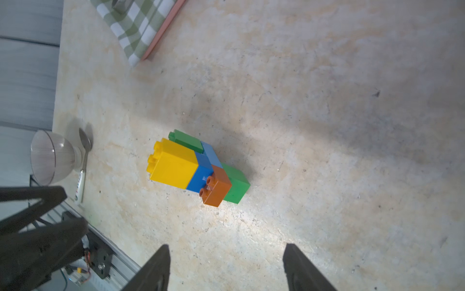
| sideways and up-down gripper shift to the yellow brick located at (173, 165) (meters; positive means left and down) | 0.056, -0.008 |
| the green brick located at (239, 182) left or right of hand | right |
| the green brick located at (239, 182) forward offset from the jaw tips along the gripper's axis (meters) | 0.104 |
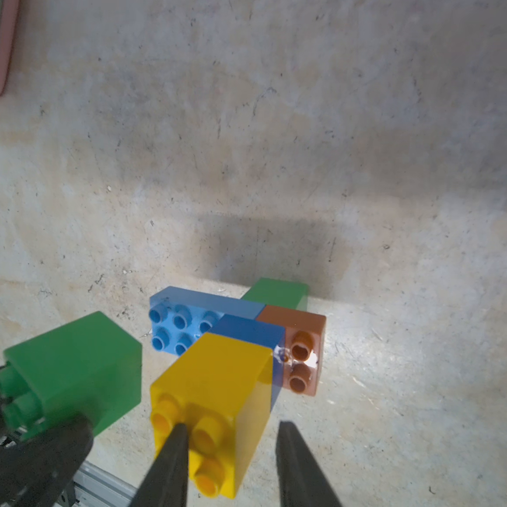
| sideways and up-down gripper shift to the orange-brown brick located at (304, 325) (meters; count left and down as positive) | -0.031, -0.001 |
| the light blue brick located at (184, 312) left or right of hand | left |
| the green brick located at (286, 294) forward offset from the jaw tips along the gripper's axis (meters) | 0.087 |
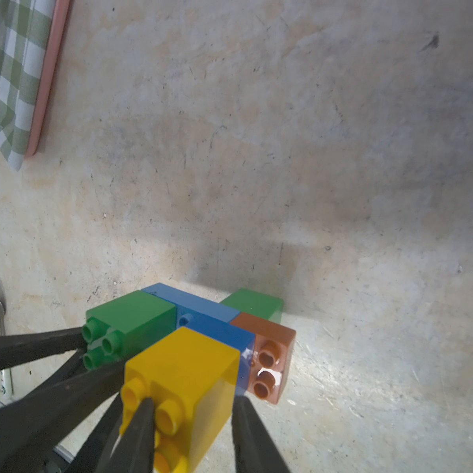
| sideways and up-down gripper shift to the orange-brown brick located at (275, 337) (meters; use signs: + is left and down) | -0.034, -0.001 |
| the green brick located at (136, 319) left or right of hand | left |
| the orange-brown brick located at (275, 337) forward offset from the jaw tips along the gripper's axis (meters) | 0.030 |
